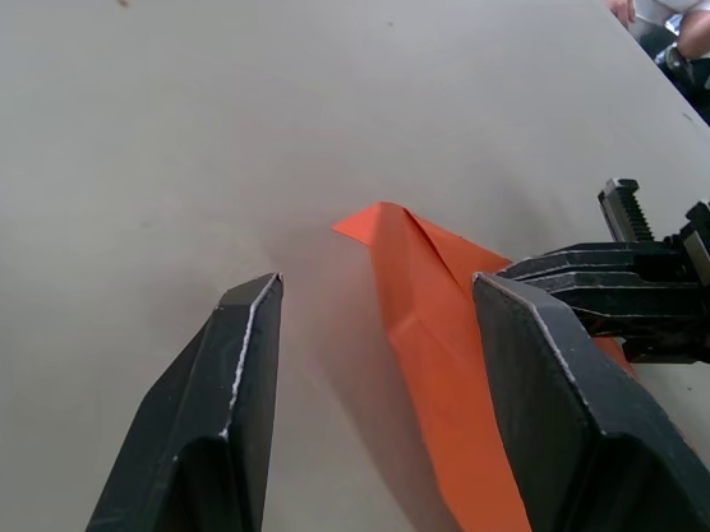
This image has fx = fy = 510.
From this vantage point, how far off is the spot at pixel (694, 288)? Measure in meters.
Roughly 0.172 meters from the viewpoint.

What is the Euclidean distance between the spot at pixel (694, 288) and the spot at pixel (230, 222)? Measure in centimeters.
Estimated: 15.7 centimeters.

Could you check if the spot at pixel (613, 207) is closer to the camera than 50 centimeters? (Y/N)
Y.

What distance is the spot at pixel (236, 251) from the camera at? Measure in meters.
0.158 meters, roughly.

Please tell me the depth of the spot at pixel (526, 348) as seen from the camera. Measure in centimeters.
I'd say 7.6 centimeters.

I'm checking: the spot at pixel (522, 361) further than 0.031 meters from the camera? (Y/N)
Y.

